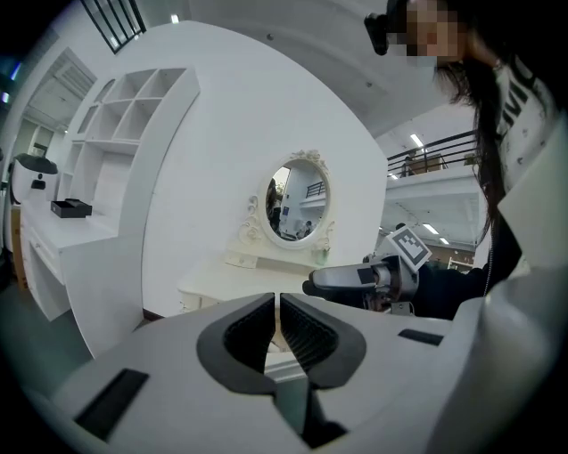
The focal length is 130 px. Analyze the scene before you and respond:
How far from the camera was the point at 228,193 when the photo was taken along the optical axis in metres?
0.760

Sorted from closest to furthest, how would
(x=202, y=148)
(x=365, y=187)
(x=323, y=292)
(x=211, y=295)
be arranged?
(x=323, y=292) < (x=211, y=295) < (x=202, y=148) < (x=365, y=187)

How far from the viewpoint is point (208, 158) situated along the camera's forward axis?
714 mm

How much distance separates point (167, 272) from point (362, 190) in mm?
1580

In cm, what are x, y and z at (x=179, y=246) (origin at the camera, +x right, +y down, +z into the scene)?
(-65.2, 12.1, 71.4)

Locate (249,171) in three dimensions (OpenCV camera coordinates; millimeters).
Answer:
(-212, -342, 775)

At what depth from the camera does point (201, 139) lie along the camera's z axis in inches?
27.19

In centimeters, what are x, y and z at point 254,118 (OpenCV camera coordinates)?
(-19.6, -73.4, 75.5)

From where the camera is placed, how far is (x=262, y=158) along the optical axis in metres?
0.787

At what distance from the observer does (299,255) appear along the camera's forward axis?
87.6cm

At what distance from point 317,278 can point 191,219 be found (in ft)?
2.746

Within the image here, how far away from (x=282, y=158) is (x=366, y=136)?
2.929 ft

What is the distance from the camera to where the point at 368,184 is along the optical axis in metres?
1.030

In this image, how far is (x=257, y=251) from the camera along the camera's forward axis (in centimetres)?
80.4

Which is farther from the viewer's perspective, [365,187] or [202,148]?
[365,187]

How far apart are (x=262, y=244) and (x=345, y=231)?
24.68 inches

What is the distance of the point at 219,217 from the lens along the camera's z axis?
2.489 feet

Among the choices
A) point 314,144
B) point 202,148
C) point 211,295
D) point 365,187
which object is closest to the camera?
point 211,295

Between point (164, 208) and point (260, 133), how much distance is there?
2.570ft

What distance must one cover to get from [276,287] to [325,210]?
0.607 meters

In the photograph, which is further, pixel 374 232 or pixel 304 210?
pixel 374 232

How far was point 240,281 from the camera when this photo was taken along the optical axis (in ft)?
1.772

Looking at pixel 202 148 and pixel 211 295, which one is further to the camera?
pixel 202 148
